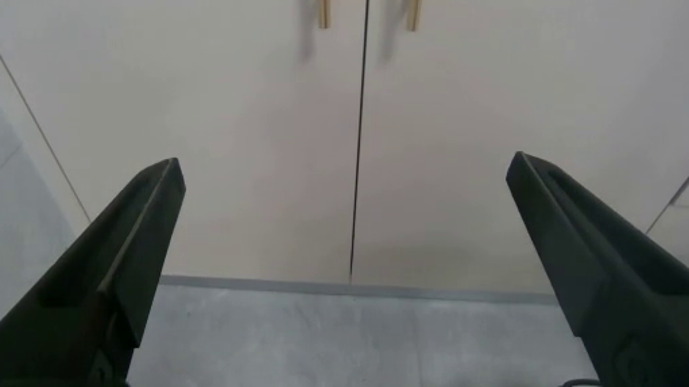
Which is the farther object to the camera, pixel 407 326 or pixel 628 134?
pixel 407 326

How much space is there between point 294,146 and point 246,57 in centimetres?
12.2

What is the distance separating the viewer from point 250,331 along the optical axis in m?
0.748

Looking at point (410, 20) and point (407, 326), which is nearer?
point (410, 20)

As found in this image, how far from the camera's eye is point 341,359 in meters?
0.723

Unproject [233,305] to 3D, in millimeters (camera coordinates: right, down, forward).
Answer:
(-202, 202, 780)

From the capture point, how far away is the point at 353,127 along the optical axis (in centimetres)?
49.9

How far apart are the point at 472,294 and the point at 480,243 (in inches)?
8.42

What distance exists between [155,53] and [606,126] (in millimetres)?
491

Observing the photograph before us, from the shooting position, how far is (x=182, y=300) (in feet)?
2.557

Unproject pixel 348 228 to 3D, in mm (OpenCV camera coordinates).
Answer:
(4, 49, 618)

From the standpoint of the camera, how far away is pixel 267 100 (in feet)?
1.547

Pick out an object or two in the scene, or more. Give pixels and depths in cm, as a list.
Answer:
- cupboard doors (492, 117): 49.1 cm

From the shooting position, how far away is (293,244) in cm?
64.0

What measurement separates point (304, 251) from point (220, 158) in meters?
0.202

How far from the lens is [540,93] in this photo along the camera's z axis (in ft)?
1.541

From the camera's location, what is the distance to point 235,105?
476mm

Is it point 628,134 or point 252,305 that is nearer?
point 628,134
